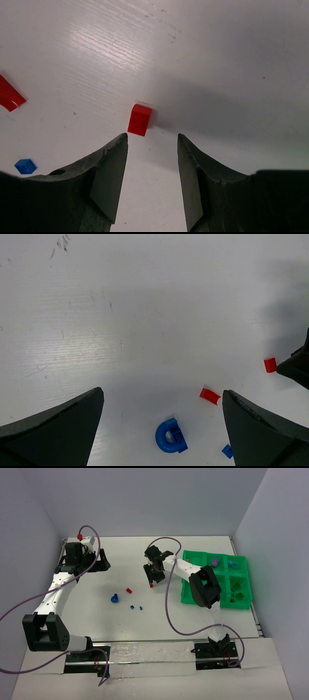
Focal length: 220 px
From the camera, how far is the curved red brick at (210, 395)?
0.344 m from the camera.

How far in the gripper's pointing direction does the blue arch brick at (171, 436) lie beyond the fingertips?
That'd be 0.043 m.

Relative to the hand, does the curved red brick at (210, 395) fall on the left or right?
Right.

